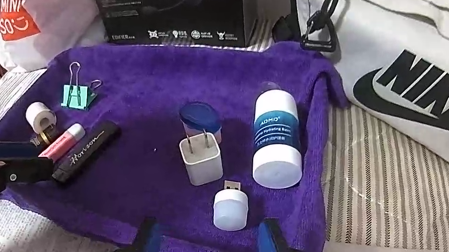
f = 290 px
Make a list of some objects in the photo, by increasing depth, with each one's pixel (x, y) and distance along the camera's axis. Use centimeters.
- white blue bottle: [277, 161], 19.0 cm
- blue lid container: [196, 117], 22.5 cm
- white tape roll: [39, 116], 27.4 cm

